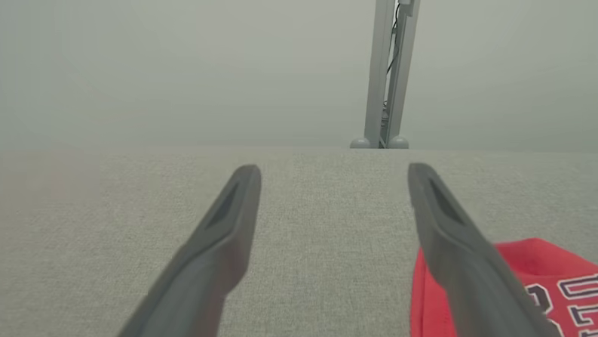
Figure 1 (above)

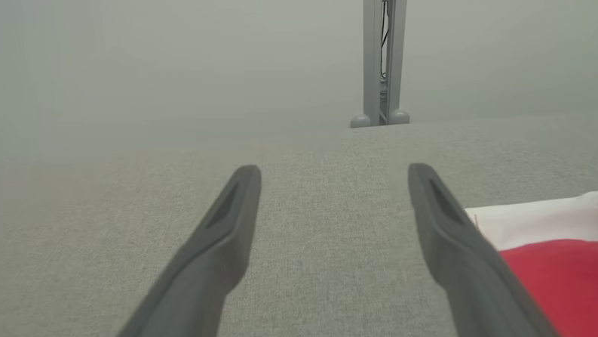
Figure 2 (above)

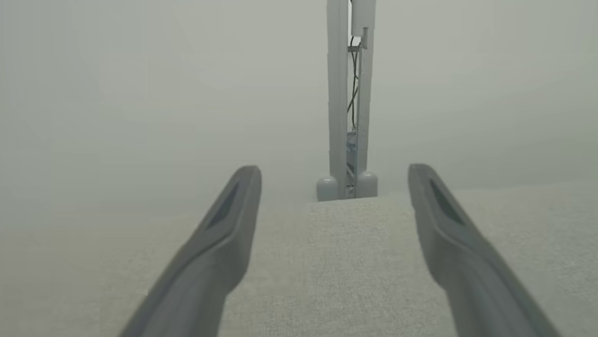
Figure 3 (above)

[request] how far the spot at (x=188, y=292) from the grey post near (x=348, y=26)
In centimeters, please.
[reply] Approximately 59.6 centimetres.
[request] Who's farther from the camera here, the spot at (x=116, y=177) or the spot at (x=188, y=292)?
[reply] Looks like the spot at (x=116, y=177).
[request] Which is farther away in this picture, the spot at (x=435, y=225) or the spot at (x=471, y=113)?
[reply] The more distant is the spot at (x=471, y=113).
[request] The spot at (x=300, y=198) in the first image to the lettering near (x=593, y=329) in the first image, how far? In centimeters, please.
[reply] 22.5 centimetres
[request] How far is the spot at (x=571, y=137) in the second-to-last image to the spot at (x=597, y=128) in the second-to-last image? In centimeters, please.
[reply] It's about 4.1 centimetres.
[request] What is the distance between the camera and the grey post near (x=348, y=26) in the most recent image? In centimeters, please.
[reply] Somewhere near 59.7 centimetres.
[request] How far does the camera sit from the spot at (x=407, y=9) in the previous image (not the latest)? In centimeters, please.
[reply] Depth: 61.7 centimetres.
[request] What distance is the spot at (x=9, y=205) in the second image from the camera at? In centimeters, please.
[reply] 36.1 centimetres or so.
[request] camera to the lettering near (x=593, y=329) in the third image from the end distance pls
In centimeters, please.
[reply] Roughly 16.1 centimetres from the viewpoint.
